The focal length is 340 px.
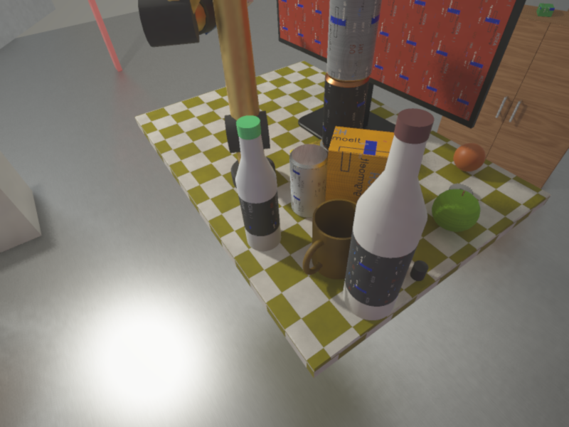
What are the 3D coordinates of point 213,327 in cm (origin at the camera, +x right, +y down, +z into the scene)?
(-26.8, 42.8, 127.1)

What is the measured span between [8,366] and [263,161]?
1354 millimetres

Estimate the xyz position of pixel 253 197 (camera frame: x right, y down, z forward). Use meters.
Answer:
(-0.044, -0.023, 0.484)

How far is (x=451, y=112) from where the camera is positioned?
0.581m

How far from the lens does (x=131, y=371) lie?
46.27 inches

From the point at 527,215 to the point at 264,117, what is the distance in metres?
0.514

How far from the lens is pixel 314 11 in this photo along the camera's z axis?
0.728 metres

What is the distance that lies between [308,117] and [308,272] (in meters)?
0.478

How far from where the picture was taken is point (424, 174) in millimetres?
694

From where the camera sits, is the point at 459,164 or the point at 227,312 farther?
the point at 227,312

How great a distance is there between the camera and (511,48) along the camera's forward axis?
1451mm

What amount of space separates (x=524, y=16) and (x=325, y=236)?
1.551 m

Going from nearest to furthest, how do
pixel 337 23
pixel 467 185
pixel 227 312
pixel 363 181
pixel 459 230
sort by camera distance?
1. pixel 337 23
2. pixel 363 181
3. pixel 459 230
4. pixel 467 185
5. pixel 227 312

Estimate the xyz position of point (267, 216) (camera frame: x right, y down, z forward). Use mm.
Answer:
(-27, 5, 517)

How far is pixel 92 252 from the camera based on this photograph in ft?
5.078

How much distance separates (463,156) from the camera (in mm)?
661

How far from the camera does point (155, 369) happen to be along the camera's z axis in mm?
1175

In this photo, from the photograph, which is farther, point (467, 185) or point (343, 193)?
point (467, 185)

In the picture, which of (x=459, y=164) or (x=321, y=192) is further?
(x=459, y=164)

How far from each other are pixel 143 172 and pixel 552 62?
2015 millimetres

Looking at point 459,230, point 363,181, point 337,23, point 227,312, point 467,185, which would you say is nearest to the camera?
point 337,23

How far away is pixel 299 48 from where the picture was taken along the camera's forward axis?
2.693ft

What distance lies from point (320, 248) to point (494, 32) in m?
0.388
